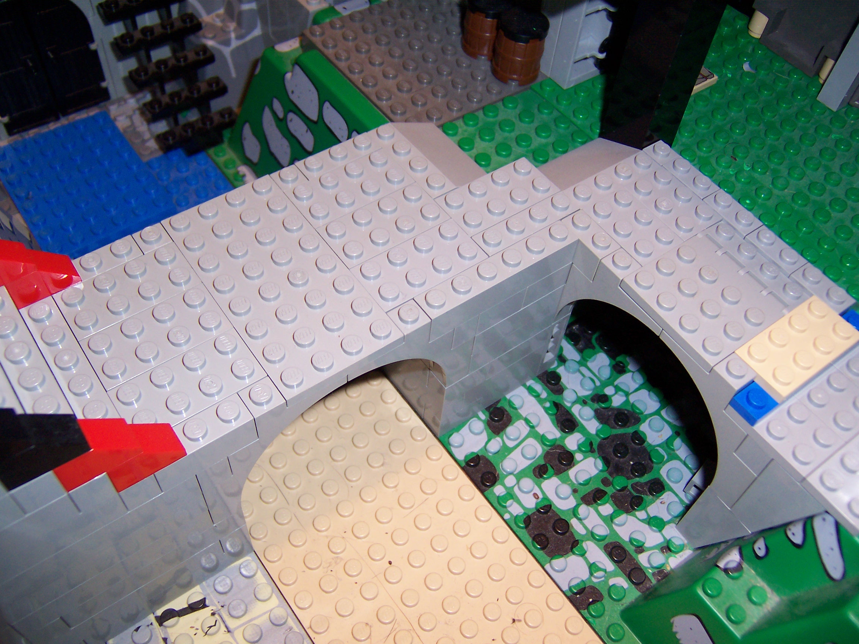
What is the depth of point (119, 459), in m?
0.156
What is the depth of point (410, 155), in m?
0.226
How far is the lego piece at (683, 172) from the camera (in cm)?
23.6
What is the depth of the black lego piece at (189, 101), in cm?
30.8
